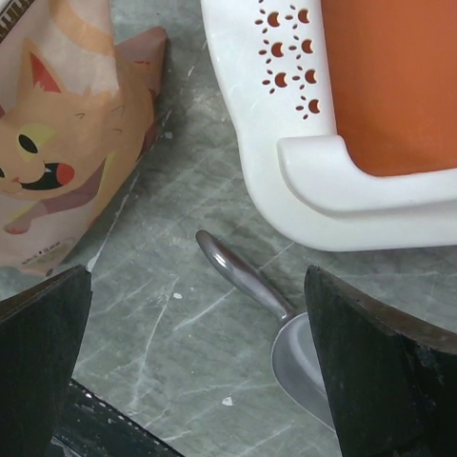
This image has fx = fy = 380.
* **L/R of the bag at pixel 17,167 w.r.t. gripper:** left
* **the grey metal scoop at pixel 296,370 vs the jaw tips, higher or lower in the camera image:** lower
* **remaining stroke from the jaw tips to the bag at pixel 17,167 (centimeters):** 9.5
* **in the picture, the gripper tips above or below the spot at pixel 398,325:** above
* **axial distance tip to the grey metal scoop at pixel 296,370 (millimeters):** 28
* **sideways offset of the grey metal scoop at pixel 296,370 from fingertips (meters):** right by 0.079
